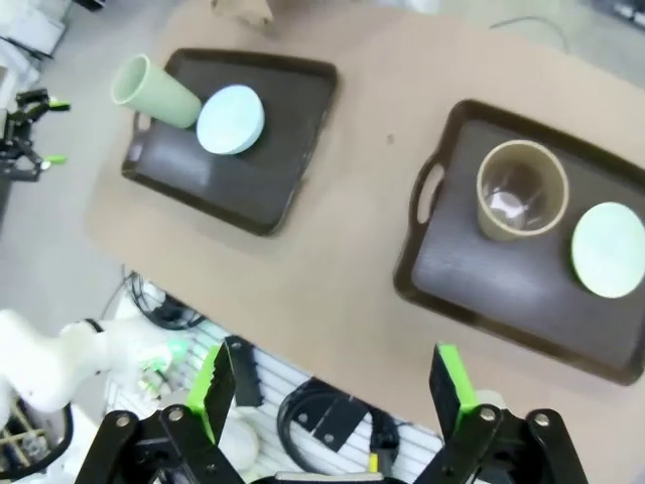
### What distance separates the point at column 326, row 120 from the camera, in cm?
53.7 cm

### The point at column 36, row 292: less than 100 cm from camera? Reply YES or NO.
NO

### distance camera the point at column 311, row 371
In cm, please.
51.4 cm

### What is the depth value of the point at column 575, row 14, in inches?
45.7 in

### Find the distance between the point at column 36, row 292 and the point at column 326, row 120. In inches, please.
109.9 in

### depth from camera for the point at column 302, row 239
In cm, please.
53.5 cm

